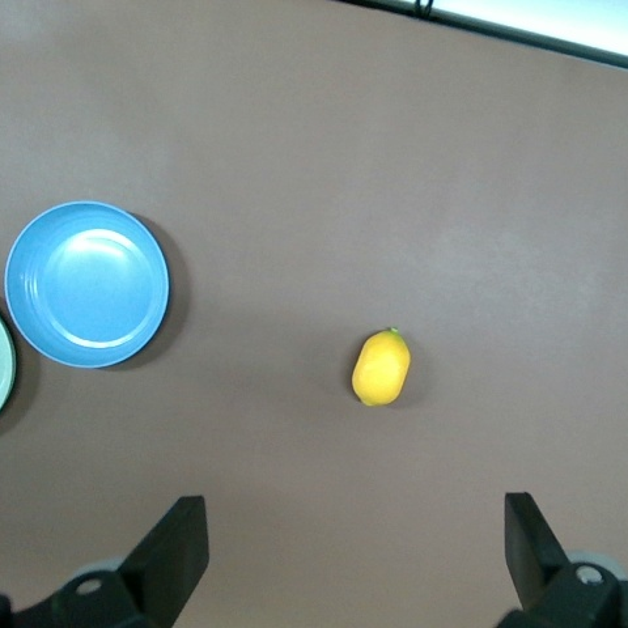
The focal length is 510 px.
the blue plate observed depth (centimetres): 61.6
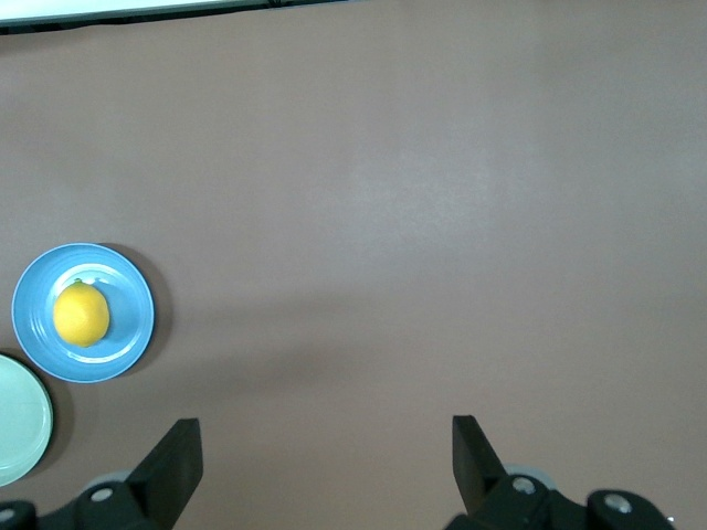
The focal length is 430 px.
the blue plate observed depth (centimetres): 61.3
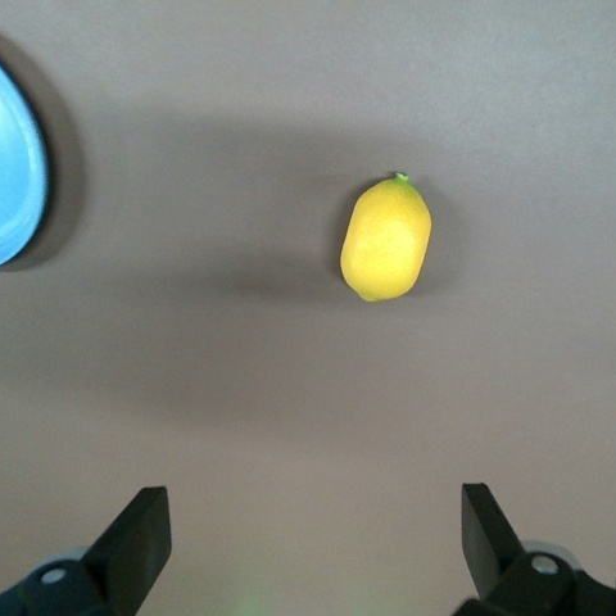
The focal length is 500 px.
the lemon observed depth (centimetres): 32.9
